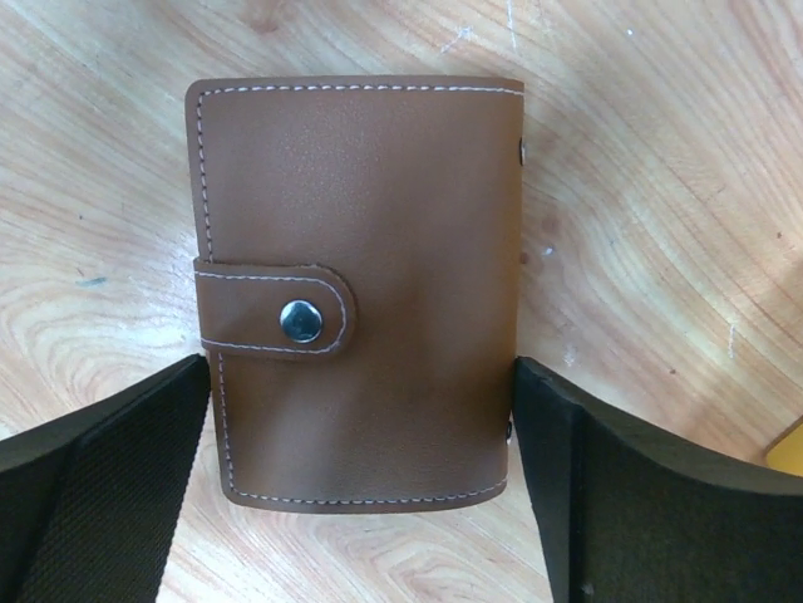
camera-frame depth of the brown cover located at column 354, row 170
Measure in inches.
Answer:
The camera is 4.7 inches from the brown cover located at column 354, row 170.
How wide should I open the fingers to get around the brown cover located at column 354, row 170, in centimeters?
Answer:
Around 7.6 centimeters across.
